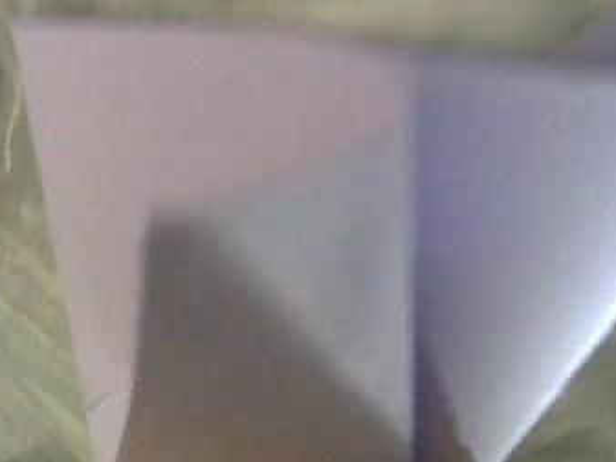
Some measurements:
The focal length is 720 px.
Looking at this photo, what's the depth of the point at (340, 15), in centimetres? Close to 6.3 centimetres.
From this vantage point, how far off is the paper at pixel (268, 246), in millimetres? Depth: 81 millimetres.
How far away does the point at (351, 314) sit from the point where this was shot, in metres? 0.075 metres.
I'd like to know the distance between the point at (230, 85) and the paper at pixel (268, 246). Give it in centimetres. That's roughly 1.8 centimetres.
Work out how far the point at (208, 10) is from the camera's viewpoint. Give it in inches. Its depth is about 2.9 inches.
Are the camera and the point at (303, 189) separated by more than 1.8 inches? Yes
